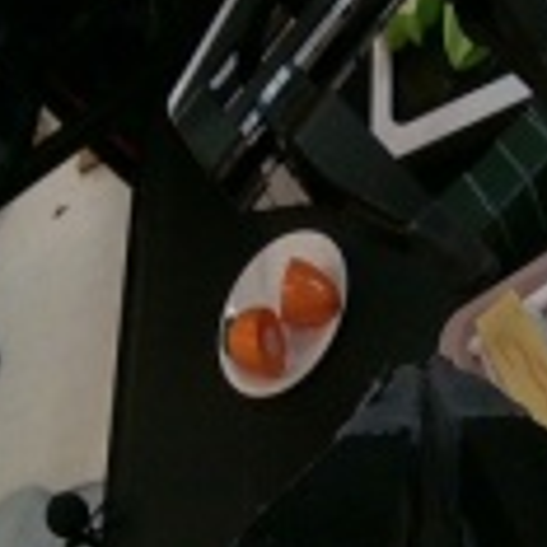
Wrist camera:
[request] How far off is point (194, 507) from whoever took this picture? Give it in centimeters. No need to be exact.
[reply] 49 cm
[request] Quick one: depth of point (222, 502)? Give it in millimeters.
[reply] 475 mm
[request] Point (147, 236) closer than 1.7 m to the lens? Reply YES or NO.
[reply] YES
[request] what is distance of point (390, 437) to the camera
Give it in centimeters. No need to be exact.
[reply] 11 cm
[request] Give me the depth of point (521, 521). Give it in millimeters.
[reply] 83 mm
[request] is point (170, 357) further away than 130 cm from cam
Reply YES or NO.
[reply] NO
